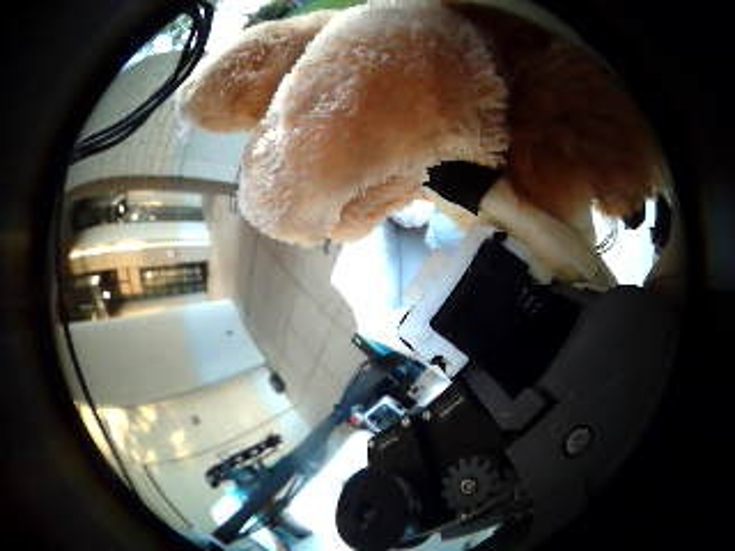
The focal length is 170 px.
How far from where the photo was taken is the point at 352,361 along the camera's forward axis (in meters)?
1.543

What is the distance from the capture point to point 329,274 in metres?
1.605

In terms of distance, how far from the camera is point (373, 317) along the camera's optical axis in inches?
11.13

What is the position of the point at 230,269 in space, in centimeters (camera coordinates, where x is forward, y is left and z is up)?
(332.7, 305.6, 3.6)

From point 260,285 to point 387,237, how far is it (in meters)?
2.723

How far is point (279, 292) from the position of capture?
2141 millimetres

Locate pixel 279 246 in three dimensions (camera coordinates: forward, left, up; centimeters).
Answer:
(206.5, 110.6, 31.1)

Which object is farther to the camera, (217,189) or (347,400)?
(217,189)

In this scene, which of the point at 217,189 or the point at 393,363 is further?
the point at 217,189

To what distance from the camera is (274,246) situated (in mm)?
2135

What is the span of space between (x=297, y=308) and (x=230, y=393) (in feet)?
6.844

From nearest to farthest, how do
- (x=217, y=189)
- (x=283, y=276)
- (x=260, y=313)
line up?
1. (x=217, y=189)
2. (x=283, y=276)
3. (x=260, y=313)

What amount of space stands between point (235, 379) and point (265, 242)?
2408mm

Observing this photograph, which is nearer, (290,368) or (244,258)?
(290,368)

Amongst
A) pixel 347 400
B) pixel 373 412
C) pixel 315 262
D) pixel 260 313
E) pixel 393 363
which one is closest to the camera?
pixel 347 400

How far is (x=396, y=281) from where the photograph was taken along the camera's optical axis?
0.346 m

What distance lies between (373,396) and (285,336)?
1.980m

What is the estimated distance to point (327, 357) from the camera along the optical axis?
173.0cm

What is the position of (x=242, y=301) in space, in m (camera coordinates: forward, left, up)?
(3.033, 2.494, -0.615)

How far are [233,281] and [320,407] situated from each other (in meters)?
3.130

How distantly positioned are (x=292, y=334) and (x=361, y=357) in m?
1.067

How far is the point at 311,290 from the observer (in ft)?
5.800

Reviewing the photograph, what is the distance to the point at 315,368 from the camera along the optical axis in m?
1.871
